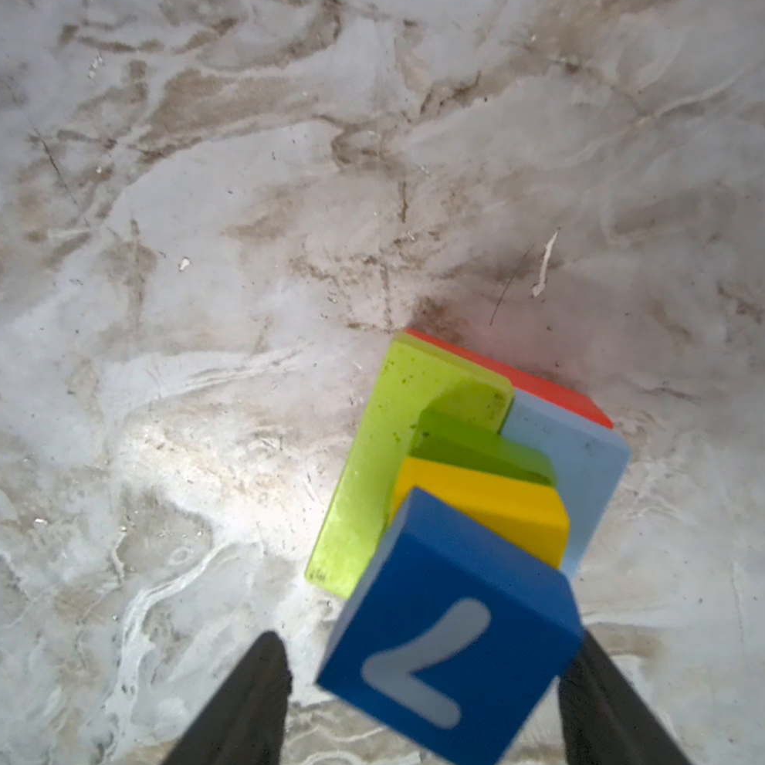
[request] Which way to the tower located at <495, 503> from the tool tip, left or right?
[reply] Right.
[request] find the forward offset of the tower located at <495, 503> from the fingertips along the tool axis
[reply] About 0.7 centimeters.
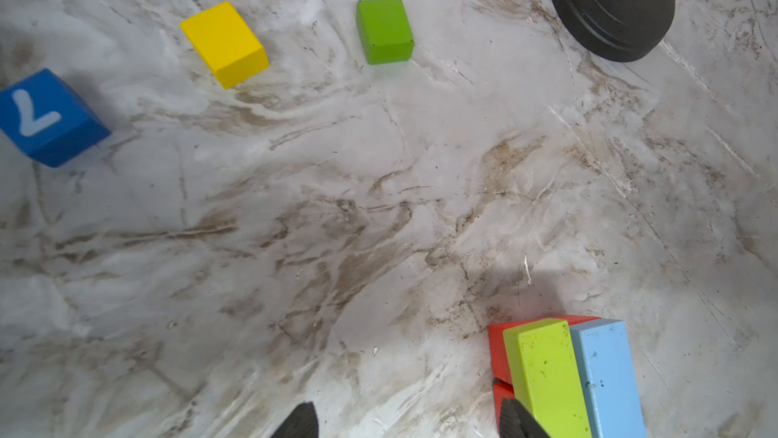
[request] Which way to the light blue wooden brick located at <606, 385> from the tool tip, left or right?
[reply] Right.
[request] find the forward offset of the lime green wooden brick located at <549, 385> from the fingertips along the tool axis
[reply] About 4.1 centimeters.
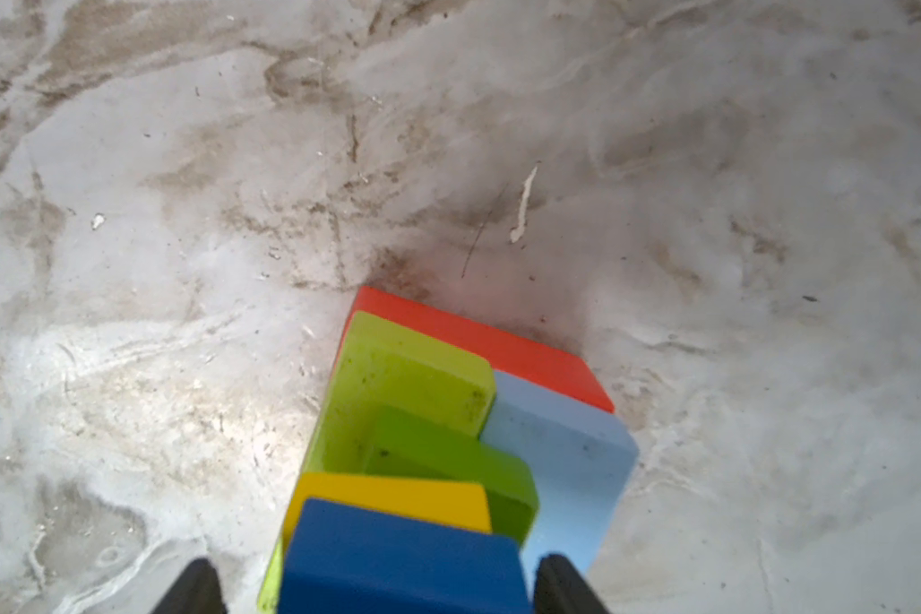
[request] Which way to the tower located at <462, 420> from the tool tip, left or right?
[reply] Right.
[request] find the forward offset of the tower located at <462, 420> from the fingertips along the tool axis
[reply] About 2.5 centimeters.
